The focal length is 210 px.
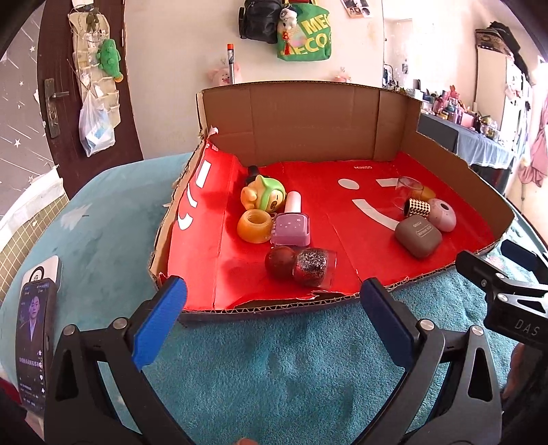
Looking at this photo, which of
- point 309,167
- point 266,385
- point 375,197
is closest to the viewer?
point 266,385

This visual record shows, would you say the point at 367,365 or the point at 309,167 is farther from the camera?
the point at 309,167

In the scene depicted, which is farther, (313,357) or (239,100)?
(239,100)

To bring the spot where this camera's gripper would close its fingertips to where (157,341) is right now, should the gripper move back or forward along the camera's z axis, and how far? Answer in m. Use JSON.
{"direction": "back", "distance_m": 0.061}

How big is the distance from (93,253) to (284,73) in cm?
131.9

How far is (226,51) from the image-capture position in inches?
36.96

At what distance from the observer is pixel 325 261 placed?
152 mm

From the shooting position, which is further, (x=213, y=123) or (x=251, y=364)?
(x=213, y=123)

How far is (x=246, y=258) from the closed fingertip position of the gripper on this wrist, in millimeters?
58

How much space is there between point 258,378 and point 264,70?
53.98 inches

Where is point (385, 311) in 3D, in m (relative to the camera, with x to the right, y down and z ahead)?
(0.050, 0.041, 0.077)

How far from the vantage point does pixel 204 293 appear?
0.459 feet

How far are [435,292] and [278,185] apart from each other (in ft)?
0.636

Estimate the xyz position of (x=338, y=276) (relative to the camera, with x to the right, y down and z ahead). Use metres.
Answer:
(0.056, 0.048, 0.166)

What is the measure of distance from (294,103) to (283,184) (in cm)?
12.5

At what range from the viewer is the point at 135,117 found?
3.569 ft

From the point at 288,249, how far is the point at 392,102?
31.7cm

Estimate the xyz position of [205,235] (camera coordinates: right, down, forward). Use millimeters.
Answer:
(-59, 15, 181)

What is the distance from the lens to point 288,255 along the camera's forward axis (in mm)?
160

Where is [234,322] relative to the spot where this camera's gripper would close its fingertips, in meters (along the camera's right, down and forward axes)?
(-0.027, 0.041, 0.010)

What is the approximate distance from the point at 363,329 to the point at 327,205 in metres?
0.149

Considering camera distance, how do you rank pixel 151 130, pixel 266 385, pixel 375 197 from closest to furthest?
1. pixel 266 385
2. pixel 375 197
3. pixel 151 130

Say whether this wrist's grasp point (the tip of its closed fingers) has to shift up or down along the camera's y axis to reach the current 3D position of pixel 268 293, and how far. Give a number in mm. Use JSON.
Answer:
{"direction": "down", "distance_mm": 23}

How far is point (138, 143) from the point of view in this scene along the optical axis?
1199mm

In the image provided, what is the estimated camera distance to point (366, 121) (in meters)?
0.303

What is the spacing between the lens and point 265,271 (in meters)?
0.175

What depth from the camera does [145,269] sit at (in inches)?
7.03
